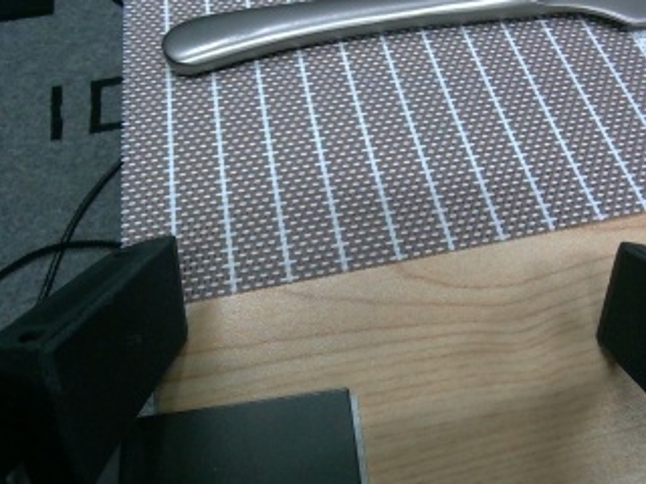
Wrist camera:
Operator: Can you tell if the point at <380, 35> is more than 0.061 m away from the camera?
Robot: yes
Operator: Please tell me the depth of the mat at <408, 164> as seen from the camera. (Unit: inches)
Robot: 4.4 in
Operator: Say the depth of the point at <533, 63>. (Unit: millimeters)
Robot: 125 mm
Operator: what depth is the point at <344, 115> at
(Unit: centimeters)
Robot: 12.0 cm
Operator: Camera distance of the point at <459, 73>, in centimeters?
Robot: 12.4 cm
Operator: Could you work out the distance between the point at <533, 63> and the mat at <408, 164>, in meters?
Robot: 0.053 m
